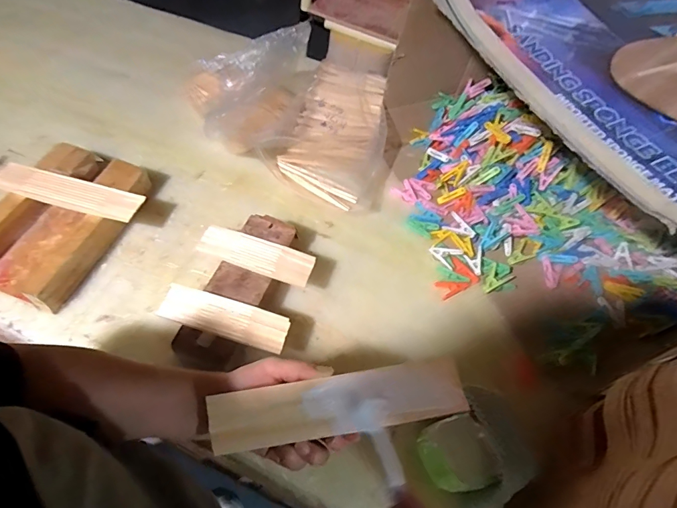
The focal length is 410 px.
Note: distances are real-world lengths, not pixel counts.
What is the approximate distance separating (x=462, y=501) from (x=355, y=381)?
23.6 centimetres

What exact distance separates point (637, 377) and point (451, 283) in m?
0.274

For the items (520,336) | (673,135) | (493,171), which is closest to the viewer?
(673,135)

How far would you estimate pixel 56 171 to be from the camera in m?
0.660

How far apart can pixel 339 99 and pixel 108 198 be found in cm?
48.0

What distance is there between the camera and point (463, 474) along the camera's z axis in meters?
0.464

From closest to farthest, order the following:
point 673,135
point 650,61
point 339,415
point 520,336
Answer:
1. point 339,415
2. point 673,135
3. point 650,61
4. point 520,336

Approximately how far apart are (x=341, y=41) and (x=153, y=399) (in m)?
1.013

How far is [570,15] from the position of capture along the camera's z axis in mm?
595

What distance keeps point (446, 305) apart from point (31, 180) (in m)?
0.719

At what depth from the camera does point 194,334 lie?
20.97 inches

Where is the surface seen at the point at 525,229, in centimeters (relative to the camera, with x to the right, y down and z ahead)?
(33.3, -4.4, 76.9)

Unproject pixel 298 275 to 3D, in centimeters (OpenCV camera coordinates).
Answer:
(-6.1, 3.2, 60.3)

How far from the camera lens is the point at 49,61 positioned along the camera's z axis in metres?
0.886

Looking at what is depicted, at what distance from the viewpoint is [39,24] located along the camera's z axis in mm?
986

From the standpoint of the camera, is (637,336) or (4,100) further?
(4,100)

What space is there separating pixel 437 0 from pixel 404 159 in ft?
1.007

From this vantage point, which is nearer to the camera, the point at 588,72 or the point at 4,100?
the point at 588,72

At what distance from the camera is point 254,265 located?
0.604 meters

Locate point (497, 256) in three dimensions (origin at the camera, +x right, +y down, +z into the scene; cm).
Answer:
(27.6, 0.4, 74.6)

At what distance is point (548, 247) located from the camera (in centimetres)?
76.1

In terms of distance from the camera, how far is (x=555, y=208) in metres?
0.790

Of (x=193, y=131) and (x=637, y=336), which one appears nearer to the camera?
(x=637, y=336)
